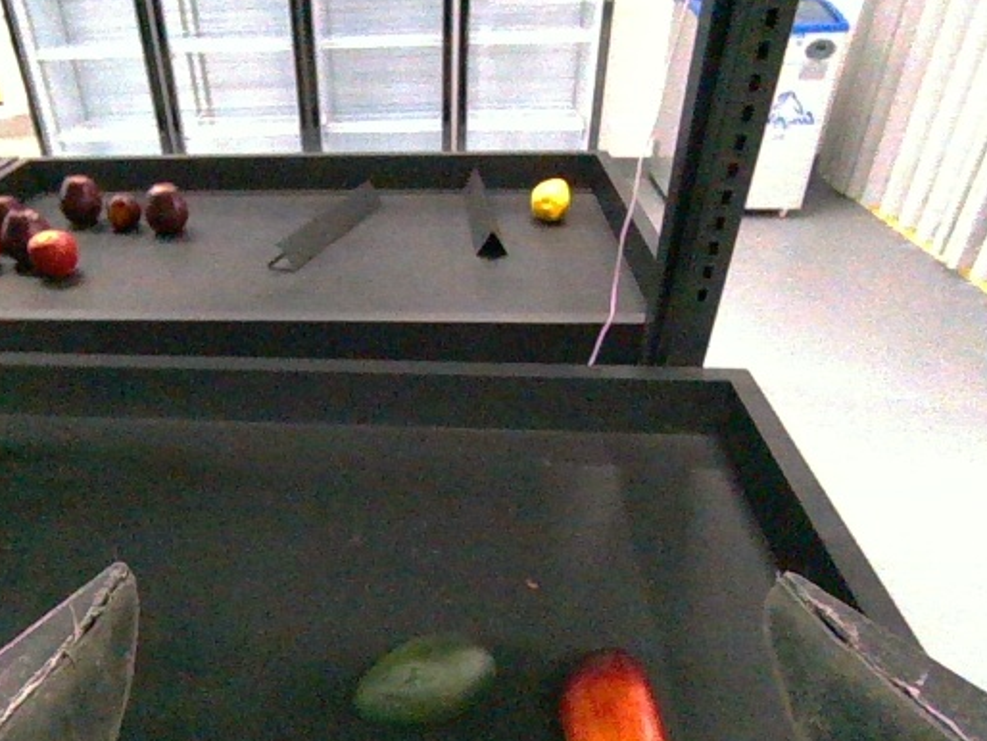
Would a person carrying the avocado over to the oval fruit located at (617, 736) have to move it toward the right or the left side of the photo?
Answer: Right.
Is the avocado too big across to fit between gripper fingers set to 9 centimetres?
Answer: No.
